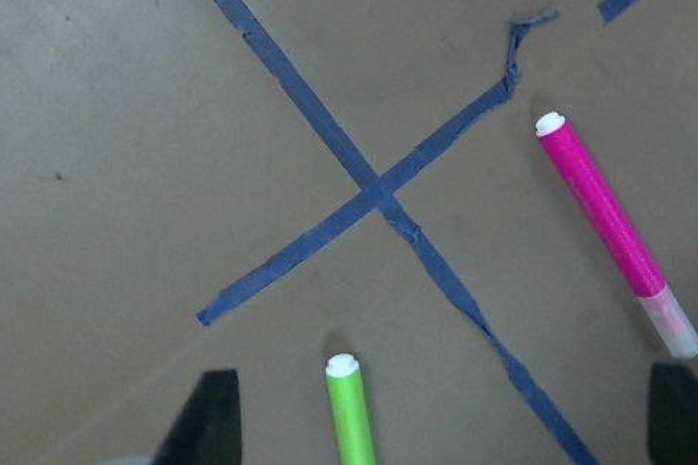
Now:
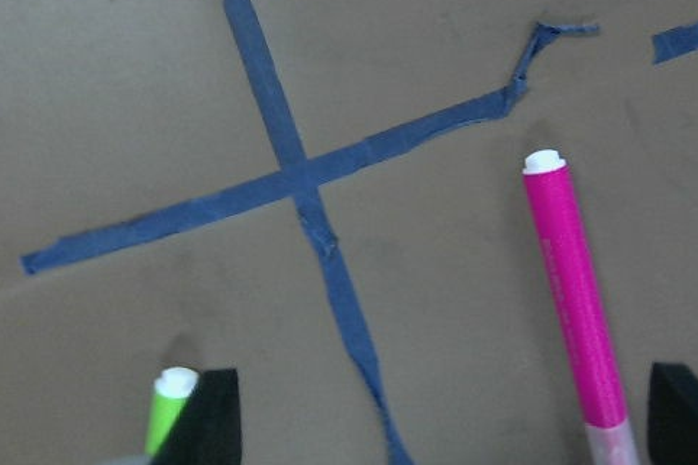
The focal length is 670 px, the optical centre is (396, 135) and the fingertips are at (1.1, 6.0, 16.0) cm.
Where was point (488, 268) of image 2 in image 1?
[534, 211]
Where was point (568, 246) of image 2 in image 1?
[586, 177]
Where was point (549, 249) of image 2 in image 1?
[573, 184]
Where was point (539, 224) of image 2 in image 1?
[560, 168]
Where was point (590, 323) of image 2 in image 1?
[619, 226]
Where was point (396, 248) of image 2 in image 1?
[463, 219]
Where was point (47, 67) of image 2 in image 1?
[167, 172]
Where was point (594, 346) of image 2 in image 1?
[627, 241]
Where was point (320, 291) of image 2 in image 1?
[419, 268]
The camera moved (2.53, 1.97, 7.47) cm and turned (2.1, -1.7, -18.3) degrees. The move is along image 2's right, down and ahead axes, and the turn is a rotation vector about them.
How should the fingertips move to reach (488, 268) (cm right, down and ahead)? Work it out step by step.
Match in image 1: (534, 211)
Lens distortion: small
With the camera's turn undone = (534, 211) rotated by (-2.1, 1.7, 18.3) degrees = (520, 279)
Parallax in x = 520 - 488 = 32 px
Pixels from centre = 520 - 396 = 124 px
Depth = (focal length * move right - pixels from centre * move ahead) / parallax = (670 * 2.53 - 124 * 7.47) / 32 = (1695.1 - 926.28) / 32 = 768.82 / 32 = 24.0 cm
Right of the camera = (x - centre x) * depth / focal length = (488 - 396) * 24.0 / 670 = 3.3 cm
Down from the camera = (y - centre y) * depth / focal length = (268 - 135) * 24.0 / 670 = 4.8 cm
From the fingertips = (right, down, depth) - fingertips = (3.3, 4.8, 24.0) - (1.1, 6.0, 16.0) = (2.2, -1.2, 8.0) cm
Between the fingers? no
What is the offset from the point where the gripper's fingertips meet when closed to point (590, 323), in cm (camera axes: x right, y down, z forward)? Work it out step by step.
Match in image 1: (619, 226)
Lens distortion: small
With the camera's turn undone = (619, 226) rotated by (-2.1, 1.7, 18.3) degrees = (598, 322)
Parallax in x = 598 - 590 = 8 px, too small to triangulate
Depth ≈ 23.4 cm
Right of the camera = (x - centre x) * depth / focal length = (590 - 396) * 23.4 / 670 = 6.8 cm
Down from the camera = (y - centre y) * depth / focal length = (323 - 135) * 23.4 / 670 = 6.6 cm
From the fingertips = (right, down, depth) - fingertips = (6.8, 6.6, 23.4) - (1.1, 6.0, 16.0) = (5.7, 0.6, 7.4) cm
Between the fingers? no
